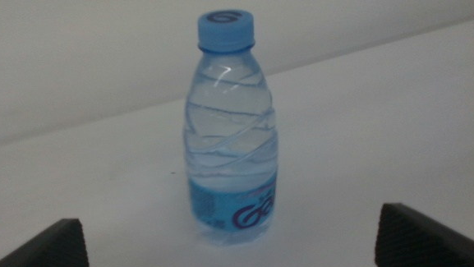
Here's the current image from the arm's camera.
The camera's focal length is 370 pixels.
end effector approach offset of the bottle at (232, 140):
0.106 metres.
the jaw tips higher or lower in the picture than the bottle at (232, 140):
Lower.
